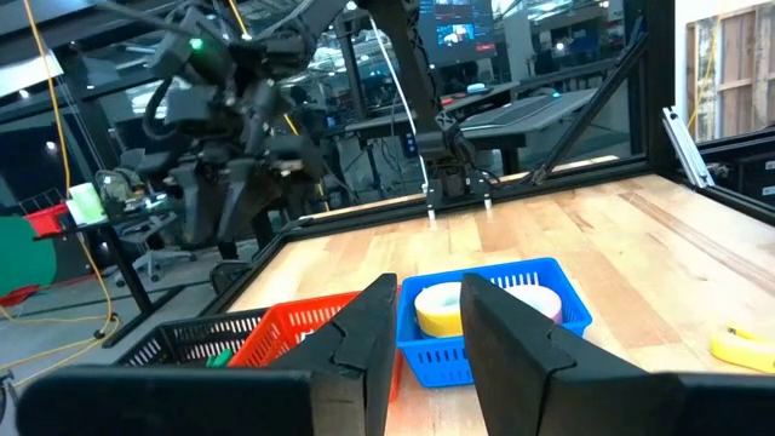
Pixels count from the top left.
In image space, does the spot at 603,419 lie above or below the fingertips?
In the image, the spot at 603,419 is below the fingertips.
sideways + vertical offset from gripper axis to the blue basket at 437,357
Shift 0.027 m to the right and 0.154 m down.
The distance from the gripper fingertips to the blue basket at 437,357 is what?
About 0.225 m straight-line.
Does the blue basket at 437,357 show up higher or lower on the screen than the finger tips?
In the image, the blue basket at 437,357 appears lower than the finger tips.
